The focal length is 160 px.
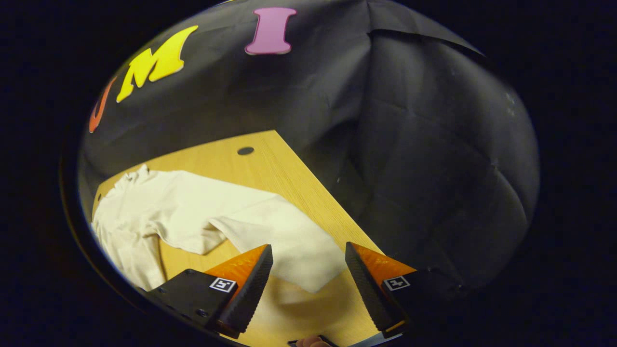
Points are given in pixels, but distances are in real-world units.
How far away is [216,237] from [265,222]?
0.085 meters

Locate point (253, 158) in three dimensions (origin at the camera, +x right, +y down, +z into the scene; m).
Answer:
(-0.146, -0.054, 0.379)

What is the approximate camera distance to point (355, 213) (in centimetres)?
63.8

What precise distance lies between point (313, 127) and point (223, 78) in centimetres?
40.9

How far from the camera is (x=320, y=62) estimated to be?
0.421m

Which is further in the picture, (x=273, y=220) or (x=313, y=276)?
(x=273, y=220)

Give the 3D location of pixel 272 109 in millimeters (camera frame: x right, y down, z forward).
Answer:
(-134, -278, 501)

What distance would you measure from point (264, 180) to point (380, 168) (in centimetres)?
40.3

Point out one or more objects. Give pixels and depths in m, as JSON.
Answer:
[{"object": "sleeve", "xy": [289, 240], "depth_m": 0.193}]

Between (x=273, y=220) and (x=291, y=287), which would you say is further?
(x=273, y=220)

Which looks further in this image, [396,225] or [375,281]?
[396,225]

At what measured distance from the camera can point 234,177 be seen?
31.0cm

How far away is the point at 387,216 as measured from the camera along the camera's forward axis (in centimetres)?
51.2

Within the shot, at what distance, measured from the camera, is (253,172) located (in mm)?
328

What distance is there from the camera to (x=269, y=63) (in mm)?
369

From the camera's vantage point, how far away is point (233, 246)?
180 mm

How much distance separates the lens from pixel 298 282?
14.6 cm

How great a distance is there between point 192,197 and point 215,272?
245 millimetres
